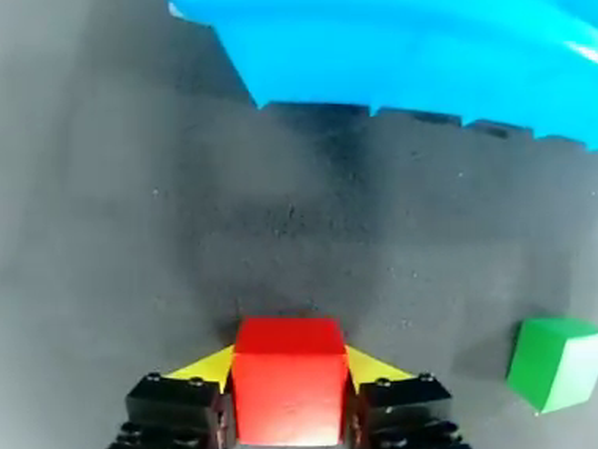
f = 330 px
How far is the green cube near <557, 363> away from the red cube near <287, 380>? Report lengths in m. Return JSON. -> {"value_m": 0.091}
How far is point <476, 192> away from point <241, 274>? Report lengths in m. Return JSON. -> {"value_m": 0.086}
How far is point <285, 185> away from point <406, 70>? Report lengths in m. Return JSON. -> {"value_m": 0.054}
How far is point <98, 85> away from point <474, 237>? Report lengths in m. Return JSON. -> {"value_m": 0.156}
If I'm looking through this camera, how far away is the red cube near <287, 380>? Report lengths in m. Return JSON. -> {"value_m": 0.082}
